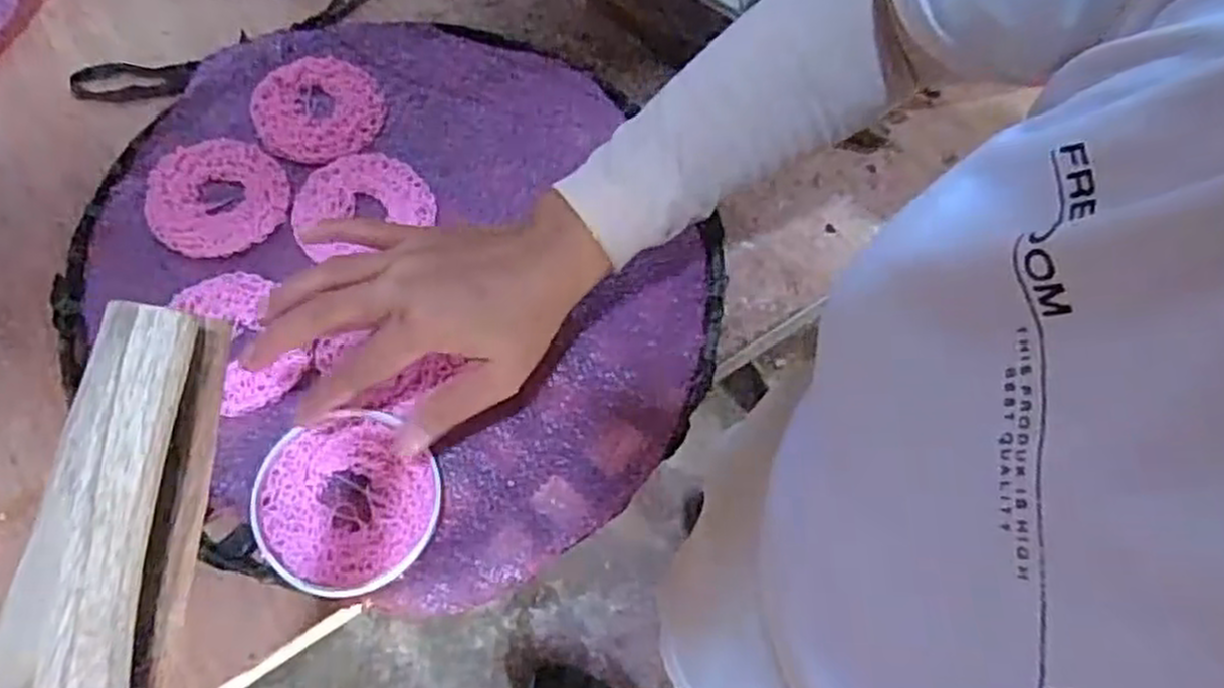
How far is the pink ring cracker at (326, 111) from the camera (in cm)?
50.0
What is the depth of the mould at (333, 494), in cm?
38.3
